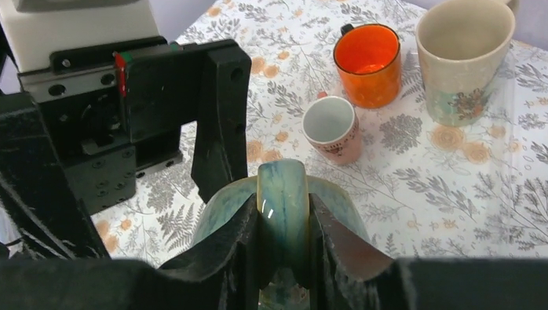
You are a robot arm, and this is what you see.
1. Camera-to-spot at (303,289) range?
Roughly 12.2cm.
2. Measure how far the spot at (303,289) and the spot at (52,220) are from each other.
The distance is about 10.7cm.
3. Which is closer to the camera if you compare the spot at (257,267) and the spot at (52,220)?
I'd say the spot at (257,267).
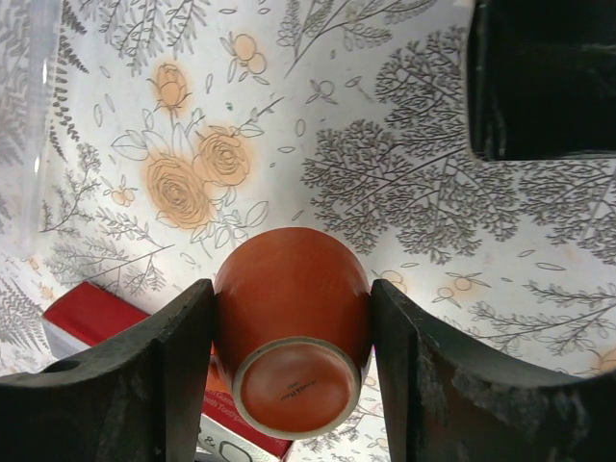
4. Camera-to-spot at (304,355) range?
Roughly 12.3cm.
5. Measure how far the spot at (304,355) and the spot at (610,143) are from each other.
The distance is about 9.1cm.
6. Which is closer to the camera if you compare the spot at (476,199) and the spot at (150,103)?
I'd say the spot at (476,199).
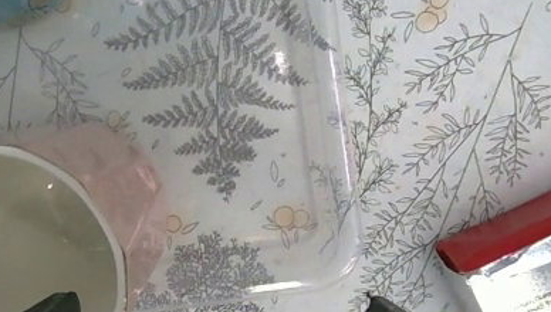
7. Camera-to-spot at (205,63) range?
Roughly 28.0cm.
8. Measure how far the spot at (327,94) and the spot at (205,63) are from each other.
The distance is about 5.6cm.
